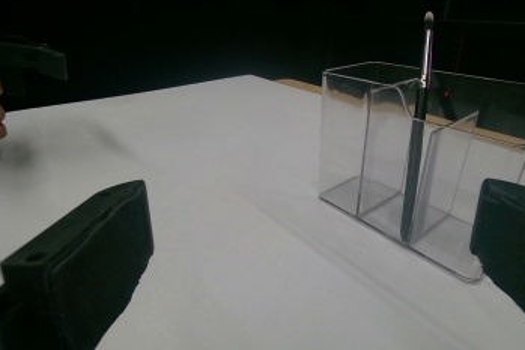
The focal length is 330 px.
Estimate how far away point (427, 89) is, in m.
0.213
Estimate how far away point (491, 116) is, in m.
0.202
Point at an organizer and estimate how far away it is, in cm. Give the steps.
Position in the image: (491, 125)
Endpoints: (422, 255), (449, 74)
Apparent size = √((449 - 422)² + (255 - 74)²) = 183 px
Physical size ≈ 12.0 cm
Distance = focal length · physical size / apparent size = 330 · 12.0 / 183 = 21.6 cm
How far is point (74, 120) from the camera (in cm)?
43.8
